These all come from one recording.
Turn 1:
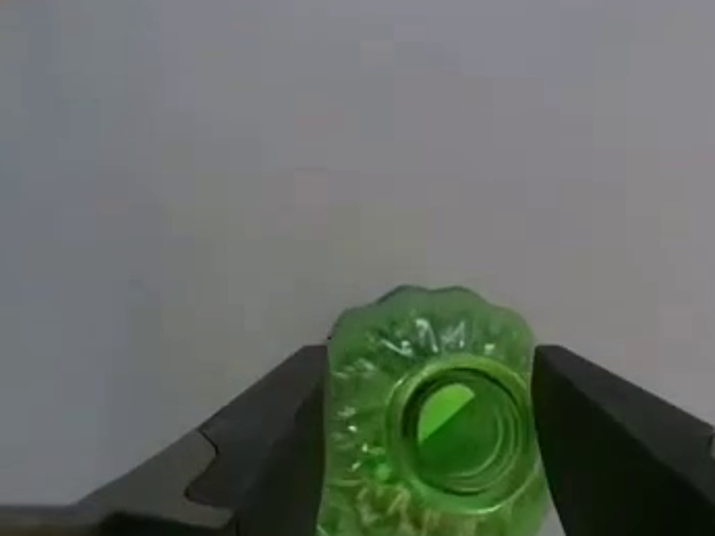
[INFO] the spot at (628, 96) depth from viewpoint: 213 mm.
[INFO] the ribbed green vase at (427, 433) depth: 111 mm.
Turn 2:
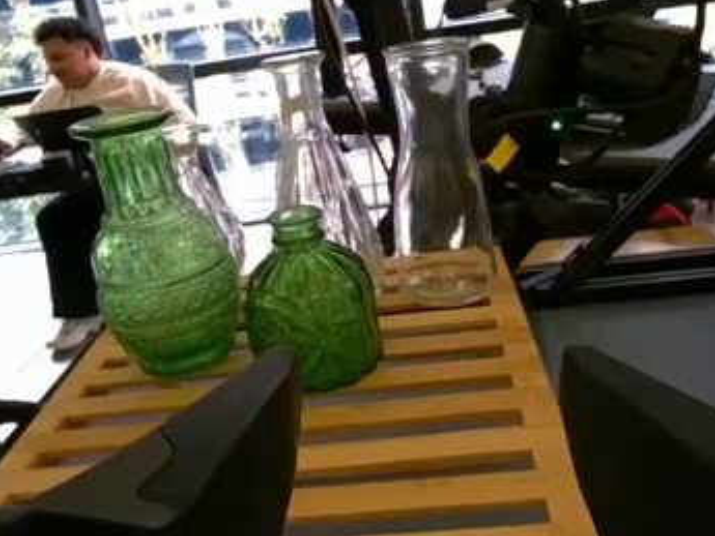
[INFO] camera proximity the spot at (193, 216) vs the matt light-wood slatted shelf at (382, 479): The matt light-wood slatted shelf at (382, 479).
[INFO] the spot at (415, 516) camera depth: 244 mm.
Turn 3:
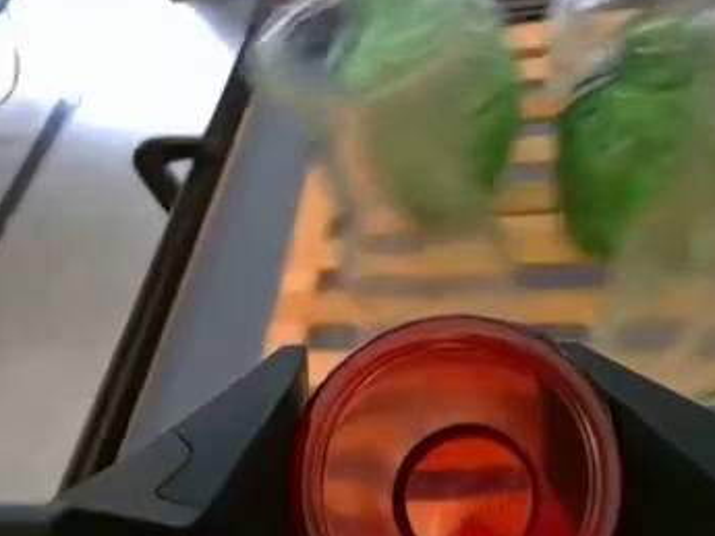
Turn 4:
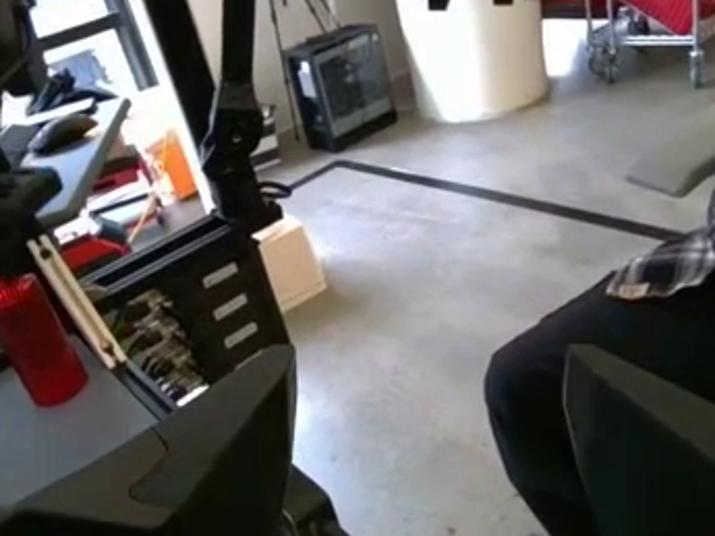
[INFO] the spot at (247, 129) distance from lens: 792 mm.
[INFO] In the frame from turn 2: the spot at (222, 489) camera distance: 68 mm.
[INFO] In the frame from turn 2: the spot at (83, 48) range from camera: 2221 mm.
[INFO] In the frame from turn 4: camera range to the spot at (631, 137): 2918 mm.
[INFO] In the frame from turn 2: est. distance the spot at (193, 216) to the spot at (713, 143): 512 mm.
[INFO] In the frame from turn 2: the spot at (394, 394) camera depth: 316 mm.
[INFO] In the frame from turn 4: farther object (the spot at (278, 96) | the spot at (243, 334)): The spot at (278, 96).
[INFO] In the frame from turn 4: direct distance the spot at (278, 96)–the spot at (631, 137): 1879 mm.
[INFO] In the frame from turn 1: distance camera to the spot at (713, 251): 203 mm.
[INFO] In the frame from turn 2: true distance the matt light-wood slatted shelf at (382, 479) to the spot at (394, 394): 55 mm.
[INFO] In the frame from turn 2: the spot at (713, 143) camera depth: 621 mm.
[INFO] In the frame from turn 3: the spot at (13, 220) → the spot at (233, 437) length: 2103 mm.
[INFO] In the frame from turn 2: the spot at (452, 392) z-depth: 313 mm.
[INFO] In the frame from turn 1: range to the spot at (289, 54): 210 mm.
